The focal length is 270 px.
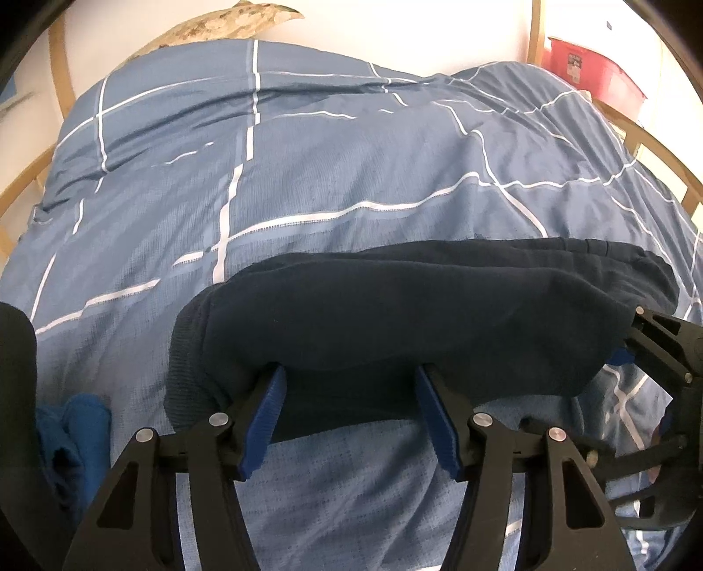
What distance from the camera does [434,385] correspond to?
95mm

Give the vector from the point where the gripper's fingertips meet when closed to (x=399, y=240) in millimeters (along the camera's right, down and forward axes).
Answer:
(42, -83, 87)

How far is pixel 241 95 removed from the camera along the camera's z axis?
387 millimetres

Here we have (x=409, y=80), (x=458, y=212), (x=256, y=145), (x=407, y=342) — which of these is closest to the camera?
(x=407, y=342)

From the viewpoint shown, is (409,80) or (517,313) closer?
(517,313)

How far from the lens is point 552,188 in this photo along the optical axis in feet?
0.924

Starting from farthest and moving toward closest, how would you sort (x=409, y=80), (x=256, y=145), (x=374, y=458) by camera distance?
(x=409, y=80)
(x=256, y=145)
(x=374, y=458)

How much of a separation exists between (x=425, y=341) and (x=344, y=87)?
0.621 meters

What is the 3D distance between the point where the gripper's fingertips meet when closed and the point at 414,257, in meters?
0.083

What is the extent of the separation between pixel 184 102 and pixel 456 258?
54.2 centimetres

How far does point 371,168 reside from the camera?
0.245 m

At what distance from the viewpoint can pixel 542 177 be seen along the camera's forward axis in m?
0.297

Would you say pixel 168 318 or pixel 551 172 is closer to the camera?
pixel 168 318

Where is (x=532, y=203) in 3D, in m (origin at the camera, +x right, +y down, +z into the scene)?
(0.222, -0.116, 0.258)

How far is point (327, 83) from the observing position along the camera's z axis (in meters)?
0.457

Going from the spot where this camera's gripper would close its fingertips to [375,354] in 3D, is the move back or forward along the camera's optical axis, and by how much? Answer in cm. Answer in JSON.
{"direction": "back", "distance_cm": 2.4}

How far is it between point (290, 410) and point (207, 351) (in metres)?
0.048

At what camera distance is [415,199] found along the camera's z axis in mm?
245

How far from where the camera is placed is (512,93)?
51.7 cm

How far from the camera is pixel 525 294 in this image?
109mm

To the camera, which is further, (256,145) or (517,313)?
(256,145)

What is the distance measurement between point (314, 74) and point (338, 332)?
0.622 m

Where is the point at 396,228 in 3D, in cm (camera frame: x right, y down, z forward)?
(4.0, -6.0, 22.3)

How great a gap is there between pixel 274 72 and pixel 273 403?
0.610 m

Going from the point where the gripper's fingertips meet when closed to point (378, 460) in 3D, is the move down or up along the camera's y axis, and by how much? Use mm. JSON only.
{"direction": "down", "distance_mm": 54}

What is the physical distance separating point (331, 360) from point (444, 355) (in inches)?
1.91

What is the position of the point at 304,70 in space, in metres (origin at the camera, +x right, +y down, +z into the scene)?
(-0.098, -0.507, 0.434)
